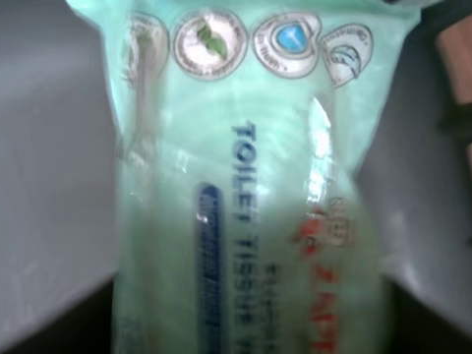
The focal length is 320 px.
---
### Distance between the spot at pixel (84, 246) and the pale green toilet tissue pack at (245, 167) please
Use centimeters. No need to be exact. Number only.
6

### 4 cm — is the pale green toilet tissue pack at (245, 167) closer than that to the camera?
nope

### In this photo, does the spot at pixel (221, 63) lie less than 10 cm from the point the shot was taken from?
yep

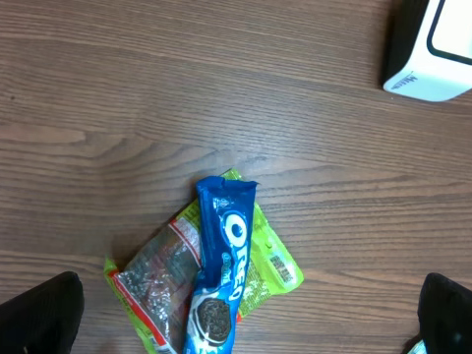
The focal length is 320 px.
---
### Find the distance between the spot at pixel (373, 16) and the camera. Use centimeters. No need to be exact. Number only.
37

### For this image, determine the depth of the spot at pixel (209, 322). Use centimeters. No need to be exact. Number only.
28

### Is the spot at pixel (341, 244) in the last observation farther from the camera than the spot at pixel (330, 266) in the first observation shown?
yep

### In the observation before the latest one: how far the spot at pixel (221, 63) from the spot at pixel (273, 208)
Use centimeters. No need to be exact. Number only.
4

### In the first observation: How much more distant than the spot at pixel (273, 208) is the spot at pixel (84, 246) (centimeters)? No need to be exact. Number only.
2

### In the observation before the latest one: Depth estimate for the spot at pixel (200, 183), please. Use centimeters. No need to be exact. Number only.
8

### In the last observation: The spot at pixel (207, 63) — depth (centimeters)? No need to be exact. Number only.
34

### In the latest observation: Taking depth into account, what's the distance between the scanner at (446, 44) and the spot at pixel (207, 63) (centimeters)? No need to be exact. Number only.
25

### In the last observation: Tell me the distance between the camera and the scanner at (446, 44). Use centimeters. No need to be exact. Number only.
31

